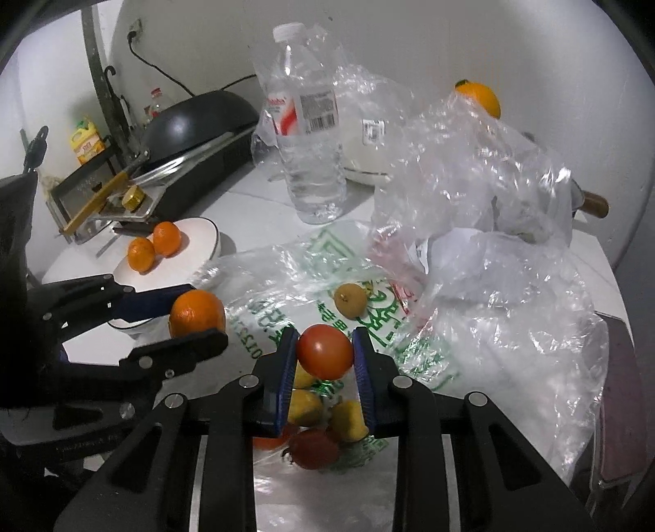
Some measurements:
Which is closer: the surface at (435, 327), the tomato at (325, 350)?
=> the tomato at (325, 350)
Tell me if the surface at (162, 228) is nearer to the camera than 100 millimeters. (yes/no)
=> no
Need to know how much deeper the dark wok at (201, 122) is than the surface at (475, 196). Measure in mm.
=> 242 millimeters
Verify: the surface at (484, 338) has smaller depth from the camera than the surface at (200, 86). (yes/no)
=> yes
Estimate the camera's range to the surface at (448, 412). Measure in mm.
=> 63 millimeters
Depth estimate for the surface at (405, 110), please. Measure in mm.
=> 256 millimeters
